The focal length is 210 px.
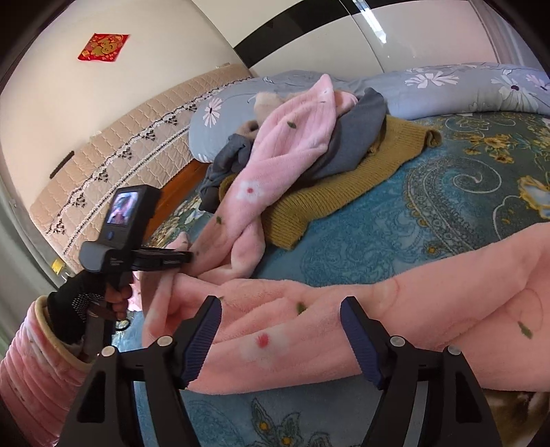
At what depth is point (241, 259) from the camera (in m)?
0.274

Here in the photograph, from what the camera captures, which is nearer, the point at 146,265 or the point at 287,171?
the point at 146,265

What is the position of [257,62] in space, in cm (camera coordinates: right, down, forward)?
(-18.5, -161.3, 137.9)

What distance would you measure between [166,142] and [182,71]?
739 mm

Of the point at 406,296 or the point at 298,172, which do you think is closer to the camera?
the point at 406,296

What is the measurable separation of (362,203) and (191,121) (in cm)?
106.5

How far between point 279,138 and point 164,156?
89.5cm

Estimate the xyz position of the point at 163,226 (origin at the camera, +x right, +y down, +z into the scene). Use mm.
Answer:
(-520, -65, 853)

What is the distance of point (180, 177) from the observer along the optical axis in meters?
0.988

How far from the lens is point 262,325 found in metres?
0.148

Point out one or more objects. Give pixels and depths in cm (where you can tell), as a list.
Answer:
- beige quilted headboard [113, 162]: 72.0 cm
- mustard knit sweater [330, 193]: 28.8 cm
- grey-blue garment [354, 138]: 30.4 cm
- pink garment [309, 320]: 12.0 cm
- blue flowered pillow [464, 86]

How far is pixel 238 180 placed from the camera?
27.7 centimetres

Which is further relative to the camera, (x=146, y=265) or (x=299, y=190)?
(x=299, y=190)

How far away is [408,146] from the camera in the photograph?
0.271 m

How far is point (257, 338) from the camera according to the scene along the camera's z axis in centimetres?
12.3

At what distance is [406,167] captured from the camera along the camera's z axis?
259 mm

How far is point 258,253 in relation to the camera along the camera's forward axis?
0.282 metres

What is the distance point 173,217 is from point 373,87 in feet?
3.163
